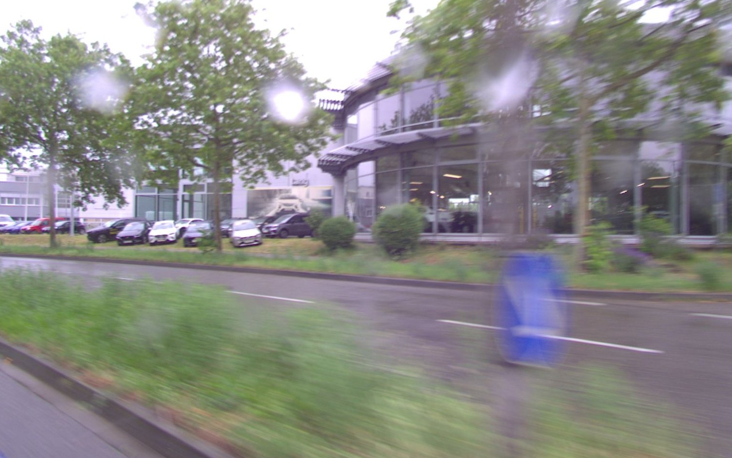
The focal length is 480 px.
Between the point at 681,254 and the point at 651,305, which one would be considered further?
the point at 681,254

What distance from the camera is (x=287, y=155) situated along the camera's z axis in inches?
828

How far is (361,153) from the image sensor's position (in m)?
27.3

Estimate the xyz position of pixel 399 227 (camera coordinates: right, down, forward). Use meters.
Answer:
(1.40, -0.08, 19.90)

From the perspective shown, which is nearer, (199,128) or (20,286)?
(20,286)

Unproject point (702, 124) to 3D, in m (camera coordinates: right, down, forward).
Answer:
(8.93, -2.69, 12.54)

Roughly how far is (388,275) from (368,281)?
1.75ft

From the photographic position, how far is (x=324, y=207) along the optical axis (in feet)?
130

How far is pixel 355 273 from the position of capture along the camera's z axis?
44.7 ft

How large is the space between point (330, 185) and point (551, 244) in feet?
77.0

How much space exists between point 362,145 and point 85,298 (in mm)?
18806

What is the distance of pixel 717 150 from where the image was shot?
2253 cm

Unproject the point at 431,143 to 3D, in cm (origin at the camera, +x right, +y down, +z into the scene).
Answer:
(329, -414, 2373)

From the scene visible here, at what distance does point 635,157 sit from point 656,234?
489 cm

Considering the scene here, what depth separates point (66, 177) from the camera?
33799 millimetres

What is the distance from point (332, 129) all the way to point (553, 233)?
9823 mm

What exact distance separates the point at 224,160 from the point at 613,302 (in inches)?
597

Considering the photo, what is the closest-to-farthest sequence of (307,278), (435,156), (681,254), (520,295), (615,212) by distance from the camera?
(520,295), (307,278), (681,254), (435,156), (615,212)

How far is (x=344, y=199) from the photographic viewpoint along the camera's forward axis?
34.2 m

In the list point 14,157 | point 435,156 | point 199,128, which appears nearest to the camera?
point 199,128

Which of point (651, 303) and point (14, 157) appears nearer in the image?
point (651, 303)

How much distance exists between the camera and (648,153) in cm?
2350

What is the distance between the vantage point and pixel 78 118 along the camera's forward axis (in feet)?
90.5
